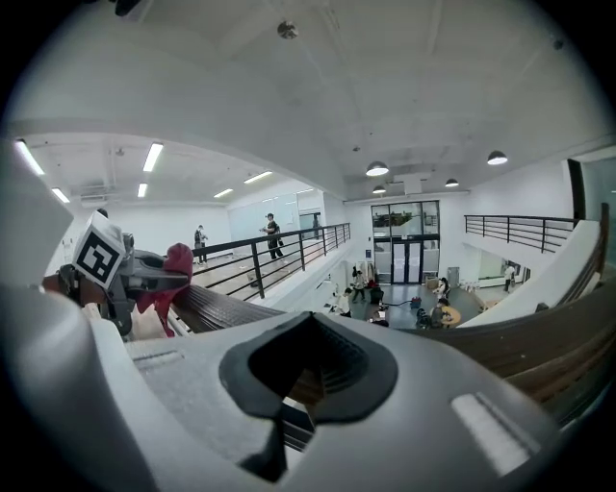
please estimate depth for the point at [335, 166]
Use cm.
504.3 cm.
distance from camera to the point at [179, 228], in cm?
It's about 480.2 cm away.
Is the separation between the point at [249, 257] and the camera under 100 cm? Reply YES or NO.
NO
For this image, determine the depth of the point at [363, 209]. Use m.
7.014 m, roughly.
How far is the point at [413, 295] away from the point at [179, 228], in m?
Approximately 10.777 m.
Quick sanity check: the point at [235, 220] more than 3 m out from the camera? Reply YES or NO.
YES
